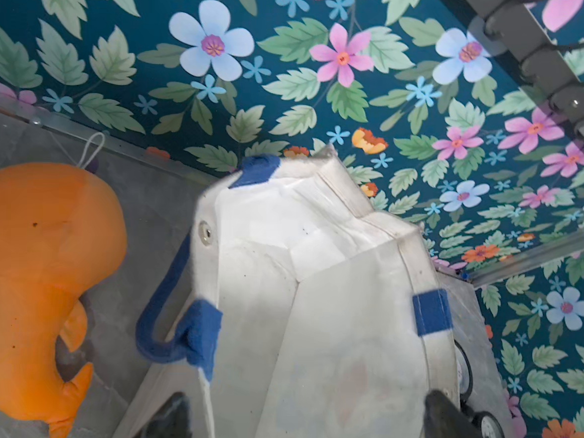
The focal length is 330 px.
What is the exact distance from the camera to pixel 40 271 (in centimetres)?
28.7

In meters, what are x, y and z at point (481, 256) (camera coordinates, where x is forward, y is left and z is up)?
(0.813, -0.482, -0.089)

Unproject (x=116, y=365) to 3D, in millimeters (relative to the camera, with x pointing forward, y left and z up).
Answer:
(353, 177, -139)

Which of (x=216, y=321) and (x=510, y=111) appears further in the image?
(x=510, y=111)

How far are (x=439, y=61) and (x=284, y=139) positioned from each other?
227 mm

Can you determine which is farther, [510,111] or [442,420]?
[510,111]

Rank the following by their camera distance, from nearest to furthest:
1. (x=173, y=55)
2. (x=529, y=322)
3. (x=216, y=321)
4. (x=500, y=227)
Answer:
(x=216, y=321)
(x=173, y=55)
(x=500, y=227)
(x=529, y=322)

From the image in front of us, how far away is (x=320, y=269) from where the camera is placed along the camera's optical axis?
1.555 feet

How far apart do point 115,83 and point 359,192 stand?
1.058 ft

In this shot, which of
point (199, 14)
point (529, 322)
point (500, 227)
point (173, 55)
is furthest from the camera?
point (529, 322)

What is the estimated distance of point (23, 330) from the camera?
28.0 centimetres

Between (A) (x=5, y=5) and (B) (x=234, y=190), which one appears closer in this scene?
(B) (x=234, y=190)

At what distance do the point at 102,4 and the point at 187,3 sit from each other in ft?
0.273

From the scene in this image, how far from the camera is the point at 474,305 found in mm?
807

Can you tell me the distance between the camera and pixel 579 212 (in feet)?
2.157

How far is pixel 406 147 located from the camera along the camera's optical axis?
51.0cm

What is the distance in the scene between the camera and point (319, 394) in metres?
0.386

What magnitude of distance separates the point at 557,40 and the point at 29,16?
562 millimetres

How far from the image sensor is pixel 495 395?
2.348 feet

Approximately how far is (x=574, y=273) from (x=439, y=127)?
21.52 inches

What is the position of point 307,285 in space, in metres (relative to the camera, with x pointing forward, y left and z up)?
(0.499, -0.024, -0.094)

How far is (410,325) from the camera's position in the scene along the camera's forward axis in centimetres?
34.2

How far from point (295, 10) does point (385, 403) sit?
1.273 feet
